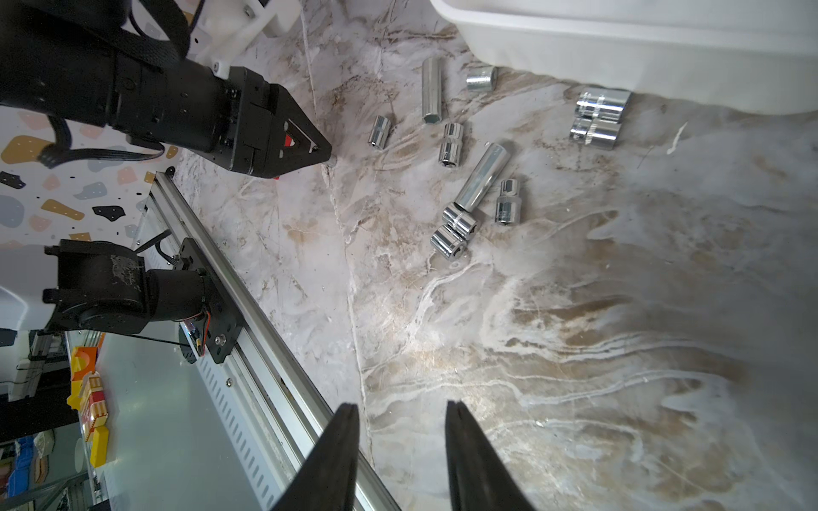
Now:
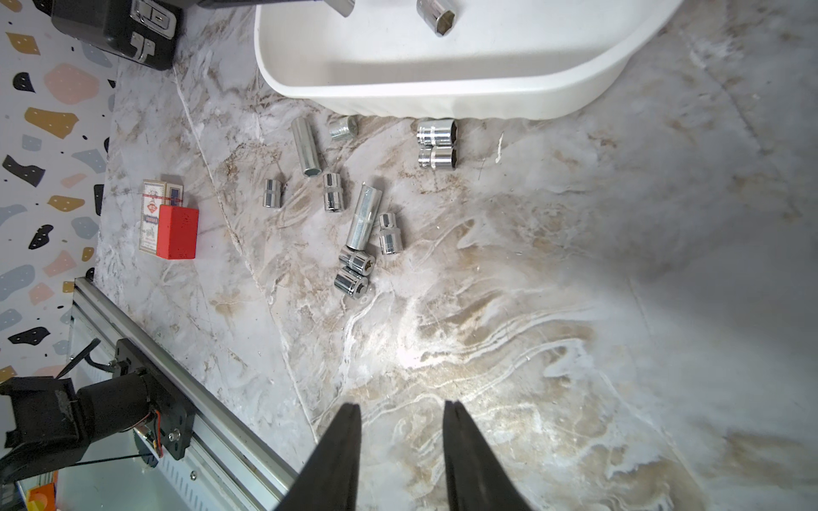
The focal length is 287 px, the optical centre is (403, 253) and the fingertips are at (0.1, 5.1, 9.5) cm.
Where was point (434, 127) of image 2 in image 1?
[603, 96]
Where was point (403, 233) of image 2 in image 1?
[523, 206]
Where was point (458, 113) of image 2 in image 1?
[642, 85]
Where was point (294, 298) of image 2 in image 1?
[374, 243]
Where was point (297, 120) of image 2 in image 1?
[430, 60]
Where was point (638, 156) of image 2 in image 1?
out of view
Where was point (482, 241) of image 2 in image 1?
[622, 237]
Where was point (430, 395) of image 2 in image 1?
[507, 383]
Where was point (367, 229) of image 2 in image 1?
[482, 192]
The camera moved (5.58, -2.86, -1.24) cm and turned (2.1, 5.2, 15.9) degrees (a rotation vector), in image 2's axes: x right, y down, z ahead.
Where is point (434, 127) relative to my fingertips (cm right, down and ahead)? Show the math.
Same point in image 1: (603, 96)
Lens distortion: small
Corrected for the turn = (603, 96) rotated by (-2.1, -5.2, -15.9) degrees = (519, 75)
Disparity in x = 519 - 434 = 85 px
Pixels from centre = 519 - 403 = 116 px
Depth = (focal length * move right - pixels from centre * move ahead) / disparity = (287 * 5.58 - 116 * (-1.24)) / 85 = (1601.46 - (-143.84)) / 85 = 1745.3 / 85 = 20.5 cm
Right of the camera ≈ 2.2 cm
Down from the camera ≈ -8.4 cm
Offset = (right, down, depth) - fingertips = (2.2, -8.4, 20.5) - (0.1, 5.1, 9.5) = (2.1, -13.5, 11.0) cm
Would the fingertips close on that exact spot? no
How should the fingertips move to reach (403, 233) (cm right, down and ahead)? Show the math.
Same point in image 1: (523, 206)
Lens distortion: small
Corrected for the turn = (523, 206) rotated by (-2.1, -5.2, -15.9) degrees = (478, 192)
Disparity in x = 478 - 403 = 75 px
Pixels from centre = 478 - 403 = 75 px
Depth = (focal length * move right - pixels from centre * move ahead) / disparity = (287 * 5.58 - 75 * (-1.24)) / 75 = (1601.46 - (-93)) / 75 = 1694.46 / 75 = 22.6 cm
Right of the camera = (x - centre x) * depth / focal length = (403 - 403) * 22.6 / 287 = 0.0 cm
Down from the camera = (y - centre y) * depth / focal length = (233 - 253) * 22.6 / 287 = -1.6 cm
Offset = (right, down, depth) - fingertips = (0.0, -1.6, 22.6) - (0.1, 5.1, 9.5) = (-0.1, -6.7, 13.1) cm
Would the fingertips close on that exact spot? no
